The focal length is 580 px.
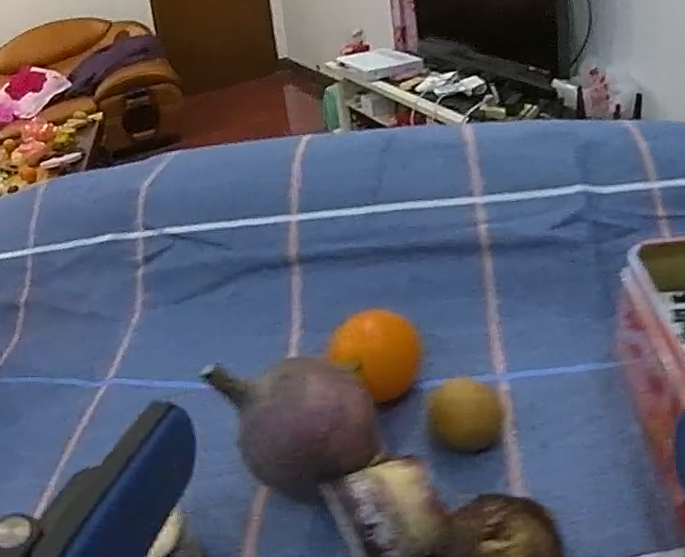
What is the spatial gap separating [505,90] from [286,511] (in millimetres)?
1539

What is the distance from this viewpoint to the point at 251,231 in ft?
0.953

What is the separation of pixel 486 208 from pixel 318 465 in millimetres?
152

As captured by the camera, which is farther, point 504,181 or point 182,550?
point 504,181

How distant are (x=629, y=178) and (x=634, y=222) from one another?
0.078 feet

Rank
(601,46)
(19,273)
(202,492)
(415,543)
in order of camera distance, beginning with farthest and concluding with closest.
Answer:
(601,46) > (19,273) > (202,492) > (415,543)

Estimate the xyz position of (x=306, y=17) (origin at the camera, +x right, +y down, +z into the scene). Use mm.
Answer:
(-284, -1743, 3612)

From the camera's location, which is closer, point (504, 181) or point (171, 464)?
point (171, 464)

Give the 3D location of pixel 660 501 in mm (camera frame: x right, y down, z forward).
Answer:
(104, 78, 163)

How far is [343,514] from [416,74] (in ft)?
6.461

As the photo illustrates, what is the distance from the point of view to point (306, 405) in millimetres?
175

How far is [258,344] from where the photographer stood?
26.6cm

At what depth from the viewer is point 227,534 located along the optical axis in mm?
185

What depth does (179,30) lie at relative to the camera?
3.898 metres

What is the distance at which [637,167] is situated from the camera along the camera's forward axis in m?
0.256

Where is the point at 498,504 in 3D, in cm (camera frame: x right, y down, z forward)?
(4.1, 6.3, 14.6)

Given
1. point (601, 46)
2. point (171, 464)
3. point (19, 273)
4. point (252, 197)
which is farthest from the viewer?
point (601, 46)

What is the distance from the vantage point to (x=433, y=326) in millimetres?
255

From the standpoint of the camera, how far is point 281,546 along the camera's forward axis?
179 mm

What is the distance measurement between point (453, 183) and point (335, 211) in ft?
0.195

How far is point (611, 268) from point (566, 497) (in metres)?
0.118

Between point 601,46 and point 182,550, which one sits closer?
point 182,550

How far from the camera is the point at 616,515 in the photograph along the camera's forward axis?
16.3 centimetres
